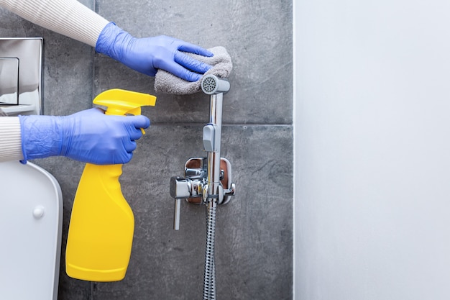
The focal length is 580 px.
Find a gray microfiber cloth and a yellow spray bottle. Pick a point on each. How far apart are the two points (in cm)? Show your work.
Gray microfiber cloth: at (194, 87), depth: about 86.8 cm
Yellow spray bottle: at (103, 208), depth: about 81.9 cm
Difference across the image: about 21.6 cm
Depth difference = 86.8 - 81.9 = 4.9 cm
Total distance = sqrt(difference across the image^2 + depth difference^2) = sqrt(21.6^2 + 4.9^2) = 22.1 cm
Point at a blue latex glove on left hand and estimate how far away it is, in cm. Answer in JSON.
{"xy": [82, 137], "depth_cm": 82.2}
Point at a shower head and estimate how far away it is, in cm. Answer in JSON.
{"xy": [214, 85], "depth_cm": 82.7}
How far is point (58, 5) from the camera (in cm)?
88.1
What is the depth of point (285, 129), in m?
0.959
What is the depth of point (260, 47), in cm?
94.7
